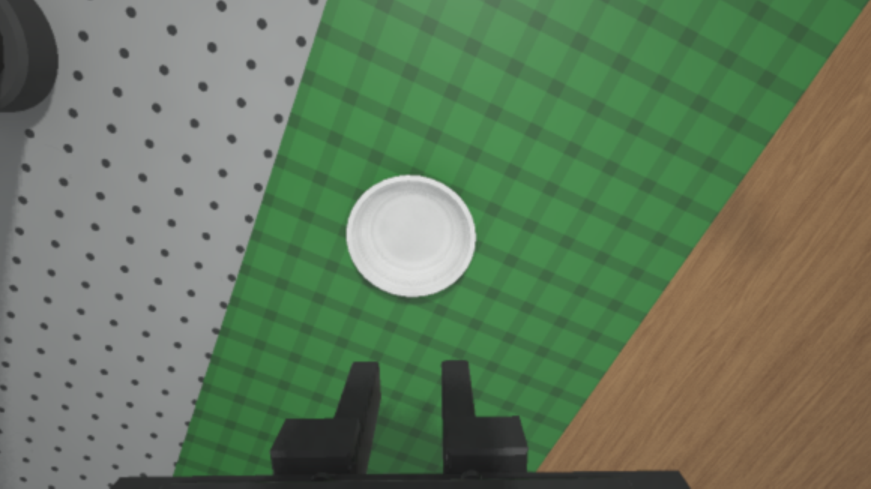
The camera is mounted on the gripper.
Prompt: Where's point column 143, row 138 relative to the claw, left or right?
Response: Looks like left.

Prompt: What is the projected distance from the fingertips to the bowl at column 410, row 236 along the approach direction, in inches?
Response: 5.9 in forward.

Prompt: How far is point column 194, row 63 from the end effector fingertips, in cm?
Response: 24.7 cm in a straight line.

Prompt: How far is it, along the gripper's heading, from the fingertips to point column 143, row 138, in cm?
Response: Roughly 15.6 cm ahead of the tips.

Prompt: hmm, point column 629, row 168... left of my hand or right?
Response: right

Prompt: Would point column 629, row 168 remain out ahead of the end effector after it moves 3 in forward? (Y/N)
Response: Y

